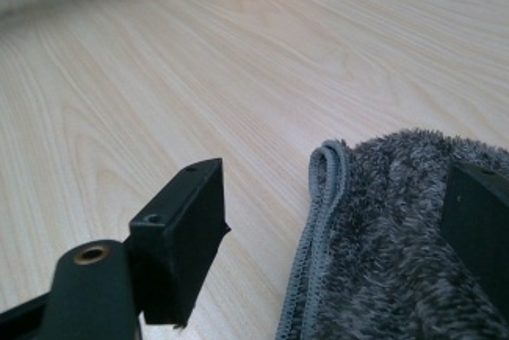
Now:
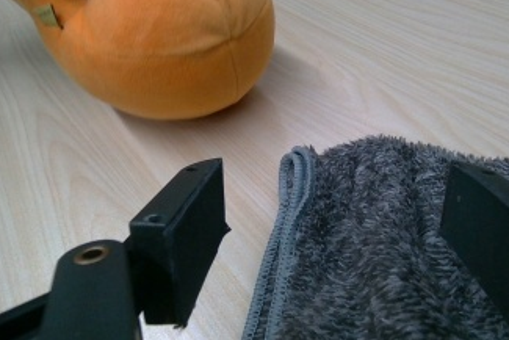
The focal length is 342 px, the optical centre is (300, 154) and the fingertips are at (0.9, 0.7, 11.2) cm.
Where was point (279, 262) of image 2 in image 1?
[312, 261]
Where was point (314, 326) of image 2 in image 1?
[354, 331]
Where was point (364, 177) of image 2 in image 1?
[399, 173]
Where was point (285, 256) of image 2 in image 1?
[319, 254]
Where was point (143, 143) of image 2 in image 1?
[167, 136]
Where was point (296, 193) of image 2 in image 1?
[330, 189]
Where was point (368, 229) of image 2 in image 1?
[410, 228]
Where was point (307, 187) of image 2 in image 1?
[342, 183]
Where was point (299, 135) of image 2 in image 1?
[328, 129]
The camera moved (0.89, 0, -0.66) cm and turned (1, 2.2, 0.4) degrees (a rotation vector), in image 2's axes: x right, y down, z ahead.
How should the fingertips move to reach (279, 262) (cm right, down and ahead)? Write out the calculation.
In image 1: (312, 261)
Lens distortion: small
Without the rotation = (312, 261) rotated by (-1, -2.2, -0.4) degrees = (300, 267)
Disparity in x = 300 - 279 = 21 px
Pixels from centre = 300 - 300 = 0 px
Depth = (focal length * move right - pixels from centre * move ahead) / disparity = (342 * 0.89 - 0 * (-0.66)) / 21 = (304.38 - 0) / 21 = 304.38 / 21 = 14.5 cm
Right of the camera = (x - centre x) * depth / focal length = (279 - 300) * 14.5 / 342 = -0.9 cm
Down from the camera = (y - centre y) * depth / focal length = (262 - 154) * 14.5 / 342 = 4.6 cm
From the fingertips = (right, down, depth) - fingertips = (-0.9, 4.6, 14.5) - (0.9, 0.7, 11.2) = (-1.8, 3.9, 3.3) cm
Between the fingers? no
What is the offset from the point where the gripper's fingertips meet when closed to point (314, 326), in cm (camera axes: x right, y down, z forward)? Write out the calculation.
In image 1: (354, 331)
Lens distortion: small
Without the rotation = (354, 331) rotated by (-1, -2.2, -0.4) degrees = (342, 337)
Disparity in x = 342 - 314 = 28 px
Pixels from centre = 342 - 300 = 42 px
Depth = (focal length * move right - pixels from centre * move ahead) / disparity = (342 * 0.89 - 42 * (-0.66)) / 28 = (304.38 - (-27.72)) / 28 = 332.1 / 28 = 11.9 cm
Right of the camera = (x - centre x) * depth / focal length = (314 - 300) * 11.9 / 342 = 0.5 cm
Down from the camera = (y - centre y) * depth / focal length = (326 - 154) * 11.9 / 342 = 6.0 cm
From the fingertips = (right, down, depth) - fingertips = (0.5, 6.0, 11.9) - (0.9, 0.7, 11.2) = (-0.4, 5.3, 0.7) cm
Between the fingers? no
